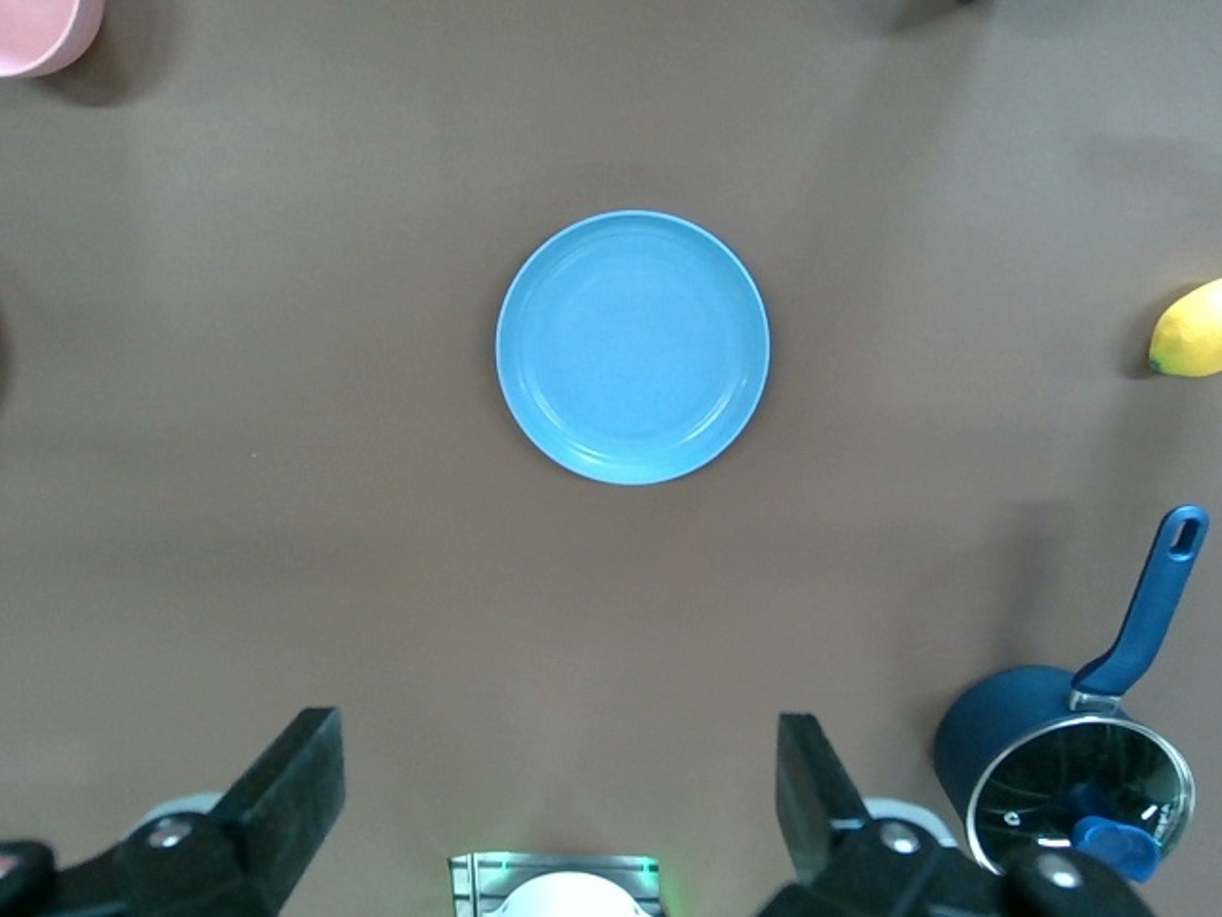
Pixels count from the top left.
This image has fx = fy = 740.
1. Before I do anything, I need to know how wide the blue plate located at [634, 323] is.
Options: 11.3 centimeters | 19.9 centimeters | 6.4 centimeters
19.9 centimeters
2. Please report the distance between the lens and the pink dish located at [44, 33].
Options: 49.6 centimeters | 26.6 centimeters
49.6 centimeters
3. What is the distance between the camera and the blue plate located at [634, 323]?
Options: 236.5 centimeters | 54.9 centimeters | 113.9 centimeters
54.9 centimeters
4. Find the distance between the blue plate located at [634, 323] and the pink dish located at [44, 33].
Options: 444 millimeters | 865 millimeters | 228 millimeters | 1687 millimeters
444 millimeters
